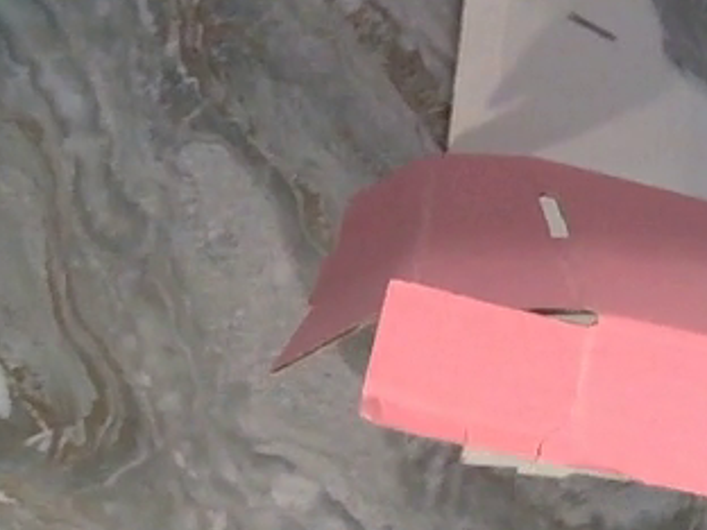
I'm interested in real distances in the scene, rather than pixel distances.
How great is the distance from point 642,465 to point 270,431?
0.240 m

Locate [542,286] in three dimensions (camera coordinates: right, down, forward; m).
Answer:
(0.034, 0.004, 0.157)

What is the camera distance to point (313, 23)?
40.6 cm

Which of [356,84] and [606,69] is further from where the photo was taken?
[606,69]

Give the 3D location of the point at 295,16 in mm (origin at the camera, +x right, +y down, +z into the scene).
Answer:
(-25, -109, 400)

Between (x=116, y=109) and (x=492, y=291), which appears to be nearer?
(x=492, y=291)

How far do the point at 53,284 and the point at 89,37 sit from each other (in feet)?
0.306

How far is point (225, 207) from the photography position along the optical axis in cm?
36.8

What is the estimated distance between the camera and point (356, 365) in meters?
0.400

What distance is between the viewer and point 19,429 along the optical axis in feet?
1.015

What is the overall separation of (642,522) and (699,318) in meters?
0.411

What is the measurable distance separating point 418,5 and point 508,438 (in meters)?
0.337

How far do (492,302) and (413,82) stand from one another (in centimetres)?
30.5

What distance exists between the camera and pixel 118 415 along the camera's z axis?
0.331 m

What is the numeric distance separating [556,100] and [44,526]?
333mm

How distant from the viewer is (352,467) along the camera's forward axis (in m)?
0.393

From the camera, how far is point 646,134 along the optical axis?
21.00 inches

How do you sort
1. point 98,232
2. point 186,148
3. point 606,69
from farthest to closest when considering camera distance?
point 606,69 > point 186,148 > point 98,232

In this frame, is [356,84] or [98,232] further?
[356,84]

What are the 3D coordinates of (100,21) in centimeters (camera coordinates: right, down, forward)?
(-9.4, -9.1, 34.4)

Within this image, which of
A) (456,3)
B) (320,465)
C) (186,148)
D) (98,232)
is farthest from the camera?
(456,3)

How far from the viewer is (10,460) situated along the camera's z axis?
307 millimetres

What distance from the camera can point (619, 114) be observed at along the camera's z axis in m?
0.518
